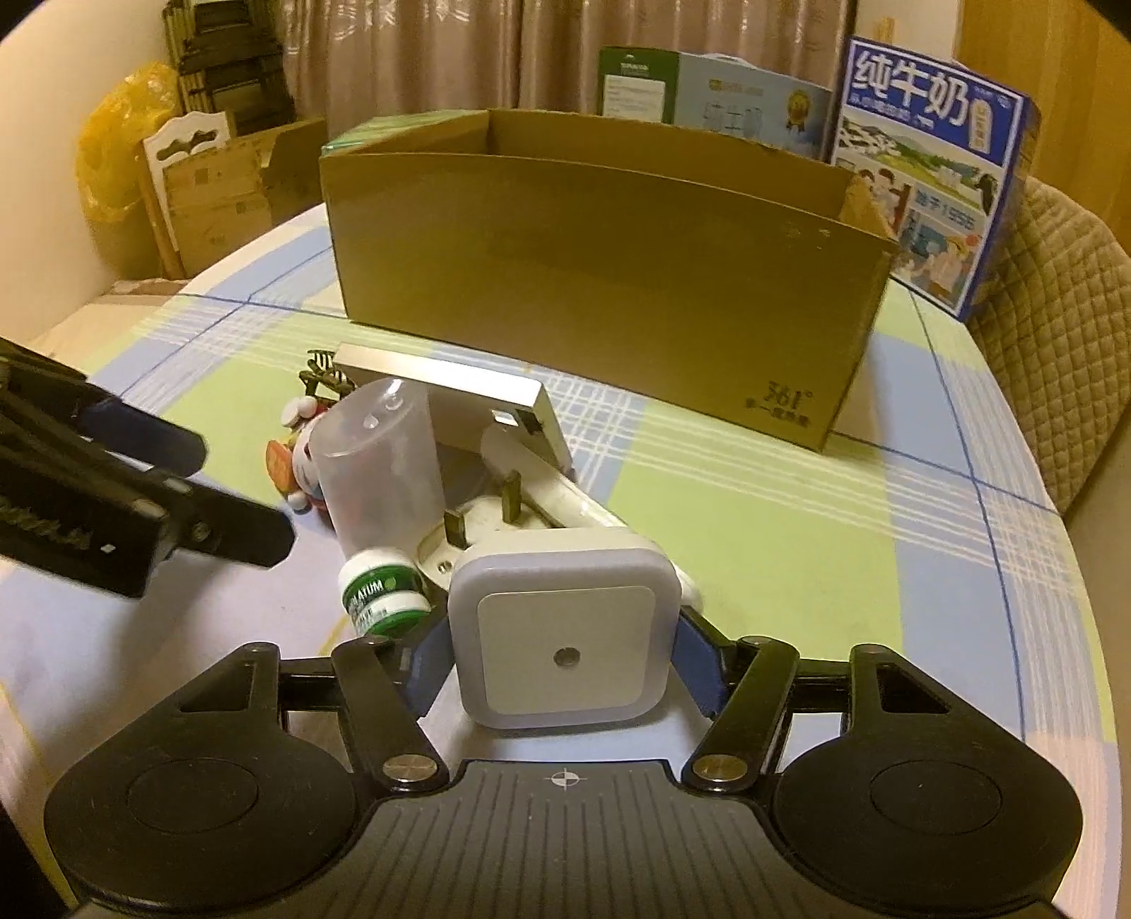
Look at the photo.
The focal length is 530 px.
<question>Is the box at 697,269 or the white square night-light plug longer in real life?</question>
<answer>The box.</answer>
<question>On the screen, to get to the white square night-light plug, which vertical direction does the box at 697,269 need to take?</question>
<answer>Down.</answer>
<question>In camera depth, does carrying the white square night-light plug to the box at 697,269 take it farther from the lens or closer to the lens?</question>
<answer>Farther.</answer>
